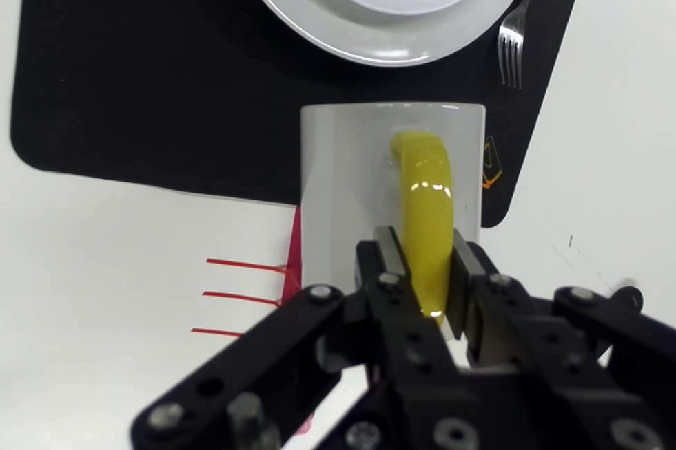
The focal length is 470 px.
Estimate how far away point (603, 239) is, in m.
0.485
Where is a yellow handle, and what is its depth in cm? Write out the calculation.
Location: (431, 230)
Endpoints: (403, 229), (452, 223)
Size in the image = √((452 − 403)² + (229 − 223)²) = 49 px
Real size ≈ 1.6 cm
Depth = focal length × real size ÷ size in the image = 470 × 1.6 ÷ 49 = 15.3 cm
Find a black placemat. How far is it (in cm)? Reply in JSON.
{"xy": [170, 77], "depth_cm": 27.9}
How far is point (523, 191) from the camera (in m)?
0.420
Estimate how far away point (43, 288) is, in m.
0.284
